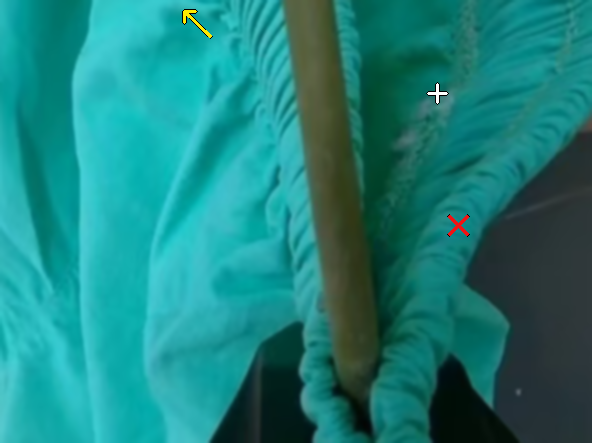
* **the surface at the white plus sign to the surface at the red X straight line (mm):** 36
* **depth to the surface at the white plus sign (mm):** 102
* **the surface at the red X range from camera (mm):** 71
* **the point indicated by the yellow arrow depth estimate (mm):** 134
